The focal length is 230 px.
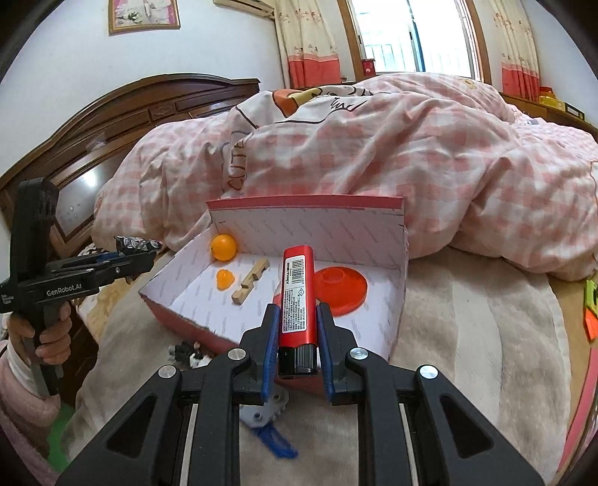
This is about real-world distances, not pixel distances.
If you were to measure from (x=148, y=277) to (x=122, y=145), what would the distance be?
0.903 meters

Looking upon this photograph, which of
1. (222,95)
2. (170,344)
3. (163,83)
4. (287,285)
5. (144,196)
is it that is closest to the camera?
(287,285)

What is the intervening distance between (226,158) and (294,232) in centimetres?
16.2

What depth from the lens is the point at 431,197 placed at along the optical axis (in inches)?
7.92

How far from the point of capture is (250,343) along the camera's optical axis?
87 millimetres

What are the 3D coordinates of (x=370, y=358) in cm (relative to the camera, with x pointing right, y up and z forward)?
(2.6, -3.8, 7.3)

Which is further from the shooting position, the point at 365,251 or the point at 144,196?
the point at 144,196

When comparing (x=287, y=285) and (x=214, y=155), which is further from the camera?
(x=214, y=155)

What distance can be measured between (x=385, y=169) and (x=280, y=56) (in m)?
2.672

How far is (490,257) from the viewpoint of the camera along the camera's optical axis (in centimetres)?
22.7

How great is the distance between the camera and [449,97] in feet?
1.107

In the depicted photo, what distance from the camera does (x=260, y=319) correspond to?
23.3cm

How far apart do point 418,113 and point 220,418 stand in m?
0.293

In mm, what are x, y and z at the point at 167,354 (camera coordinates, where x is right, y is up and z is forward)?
(-157, -123, 220)

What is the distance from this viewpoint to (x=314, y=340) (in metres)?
0.102

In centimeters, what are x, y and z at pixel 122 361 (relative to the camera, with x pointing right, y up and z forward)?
(-23.7, -14.8, 21.3)

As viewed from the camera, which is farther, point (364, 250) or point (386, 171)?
point (364, 250)

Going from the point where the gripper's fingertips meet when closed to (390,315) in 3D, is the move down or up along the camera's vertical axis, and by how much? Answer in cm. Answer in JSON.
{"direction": "down", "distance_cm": 2.6}

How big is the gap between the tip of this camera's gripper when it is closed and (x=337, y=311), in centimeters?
9.9

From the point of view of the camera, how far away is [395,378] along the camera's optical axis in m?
0.068

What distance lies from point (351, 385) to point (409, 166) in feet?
0.706

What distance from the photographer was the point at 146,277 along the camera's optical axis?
355mm

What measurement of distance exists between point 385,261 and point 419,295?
2.28 inches

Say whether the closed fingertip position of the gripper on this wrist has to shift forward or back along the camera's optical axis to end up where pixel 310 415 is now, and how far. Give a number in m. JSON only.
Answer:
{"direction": "forward", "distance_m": 0.021}

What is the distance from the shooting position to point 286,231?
0.970ft

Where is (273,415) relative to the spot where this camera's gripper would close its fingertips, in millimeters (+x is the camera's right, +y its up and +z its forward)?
(-22, -92, 17)

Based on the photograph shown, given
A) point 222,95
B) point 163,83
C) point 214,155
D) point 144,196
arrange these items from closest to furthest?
point 214,155 < point 144,196 < point 163,83 < point 222,95
